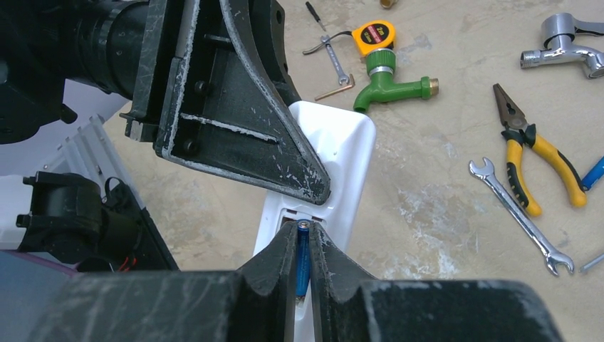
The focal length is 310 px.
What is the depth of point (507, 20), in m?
0.41
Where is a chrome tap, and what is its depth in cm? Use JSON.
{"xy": [560, 26], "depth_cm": 35.2}
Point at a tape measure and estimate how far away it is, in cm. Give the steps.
Location: (374, 35)
Edge pixels: (356, 42), (394, 31)
Apparent span = sqrt((394 - 356)^2 + (42 - 31)^2) = 40 px
Actual span: about 5.5 cm
Depth = focal length * actual span / apparent span = 310 * 5.5 / 40 = 42.6 cm
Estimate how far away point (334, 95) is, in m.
0.44
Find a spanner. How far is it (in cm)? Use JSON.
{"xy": [483, 172], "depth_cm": 33.4}
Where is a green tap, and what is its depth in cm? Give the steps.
Location: (382, 90)
Edge pixels: (386, 48), (397, 100)
Apparent span = sqrt((397 - 386)^2 + (100 - 48)^2) = 53 px
Actual span: about 6.9 cm
Depth = focal length * actual span / apparent span = 310 * 6.9 / 53 = 40.4 cm
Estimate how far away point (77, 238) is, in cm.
33.6
